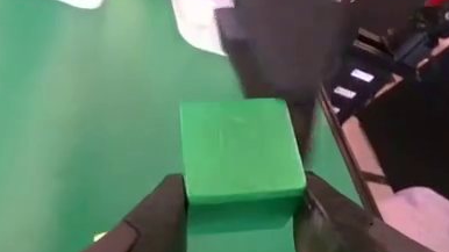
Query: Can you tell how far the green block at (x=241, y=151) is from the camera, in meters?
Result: 0.096 meters.
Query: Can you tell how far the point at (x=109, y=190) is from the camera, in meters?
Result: 0.247 meters.
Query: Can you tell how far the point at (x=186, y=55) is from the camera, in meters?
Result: 0.393 meters.
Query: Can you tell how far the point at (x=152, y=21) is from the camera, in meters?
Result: 0.401 meters.
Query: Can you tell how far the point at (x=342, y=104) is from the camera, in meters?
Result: 0.712 meters.
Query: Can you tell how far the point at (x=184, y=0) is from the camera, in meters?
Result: 0.412 meters.
